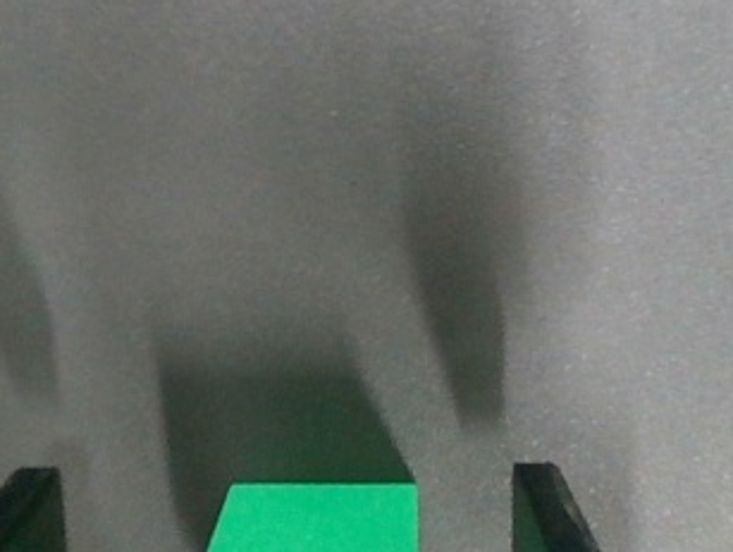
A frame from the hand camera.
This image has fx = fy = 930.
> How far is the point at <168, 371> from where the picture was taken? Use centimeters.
16.8 centimeters
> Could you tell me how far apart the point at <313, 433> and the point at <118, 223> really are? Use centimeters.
5.2 centimeters
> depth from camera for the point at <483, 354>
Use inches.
6.5 inches
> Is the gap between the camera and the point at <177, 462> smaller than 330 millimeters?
Yes
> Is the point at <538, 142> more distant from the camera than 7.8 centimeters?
Yes
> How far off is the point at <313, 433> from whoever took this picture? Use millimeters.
171 millimeters
